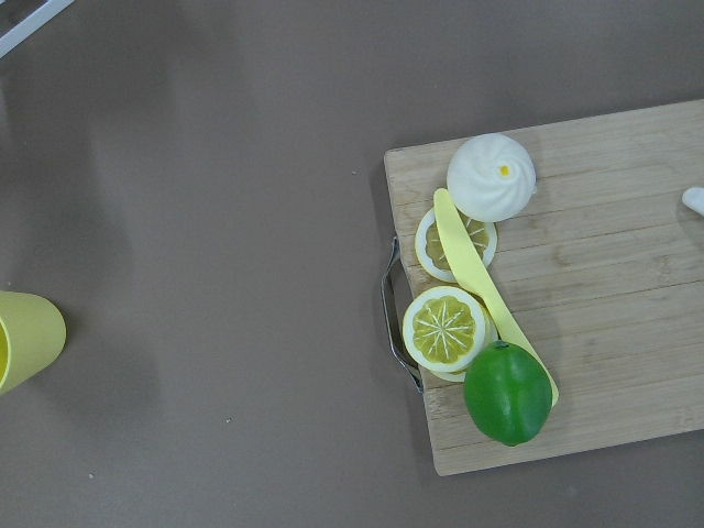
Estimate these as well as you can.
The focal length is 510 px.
[request] 0.2m — is the spot at pixel column 398, row 388 closer than that to the camera?
[reply] No.
[request] How far back from the lens is the spot at pixel column 333, row 464?
[reply] 0.379m.
[request] Compute the depth of the spot at pixel column 484, row 61 in camera coordinates.
[reply] 0.385m.
[request] distance camera the spot at pixel column 690, row 408
[reply] 0.371m.
[request] depth from camera for the spot at pixel column 514, row 333
[reply] 0.361m.
